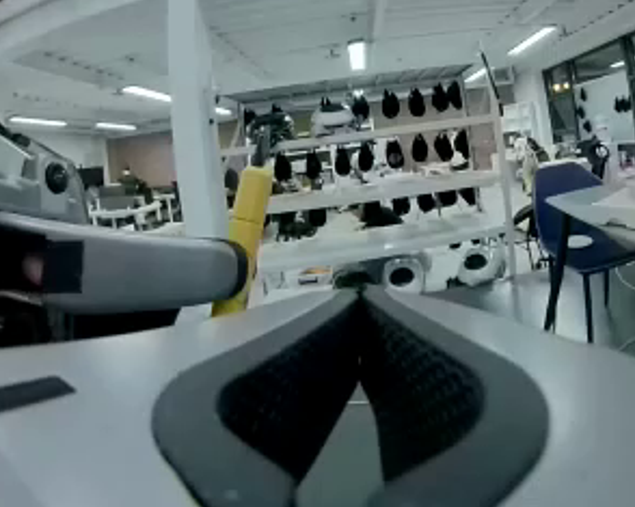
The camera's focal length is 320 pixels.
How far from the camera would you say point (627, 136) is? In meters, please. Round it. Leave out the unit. 3.65
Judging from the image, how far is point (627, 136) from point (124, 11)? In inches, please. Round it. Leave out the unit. 270
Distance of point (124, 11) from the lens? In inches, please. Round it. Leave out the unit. 77
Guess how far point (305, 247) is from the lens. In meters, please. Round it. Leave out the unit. 2.68
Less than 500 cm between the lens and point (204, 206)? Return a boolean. true
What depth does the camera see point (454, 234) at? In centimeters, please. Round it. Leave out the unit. 221
